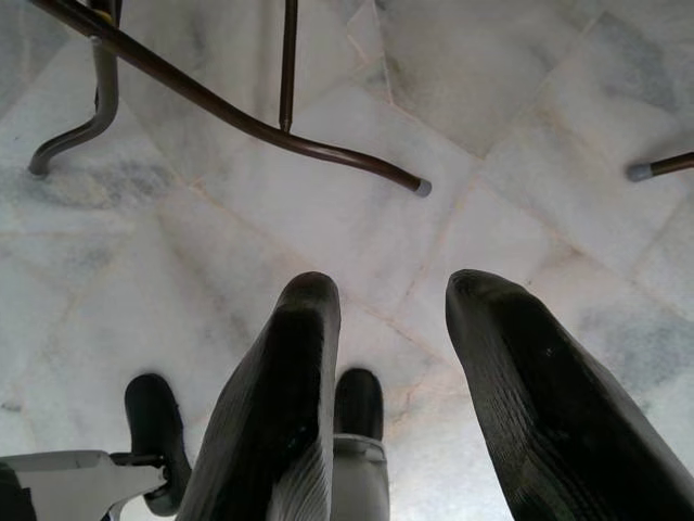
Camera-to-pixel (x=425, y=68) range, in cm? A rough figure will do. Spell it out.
Seventy-four centimetres.
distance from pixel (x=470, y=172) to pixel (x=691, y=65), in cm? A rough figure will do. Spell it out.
Forty-two centimetres.
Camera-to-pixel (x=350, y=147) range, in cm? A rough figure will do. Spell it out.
Seventy-one centimetres.
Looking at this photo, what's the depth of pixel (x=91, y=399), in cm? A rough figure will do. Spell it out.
Sixty-six centimetres.
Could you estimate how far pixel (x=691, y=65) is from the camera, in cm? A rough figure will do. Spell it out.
Seventy-two centimetres.
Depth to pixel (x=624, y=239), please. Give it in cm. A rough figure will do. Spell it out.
Sixty-six centimetres.
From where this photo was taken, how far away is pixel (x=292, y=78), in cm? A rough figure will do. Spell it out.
Sixty centimetres.
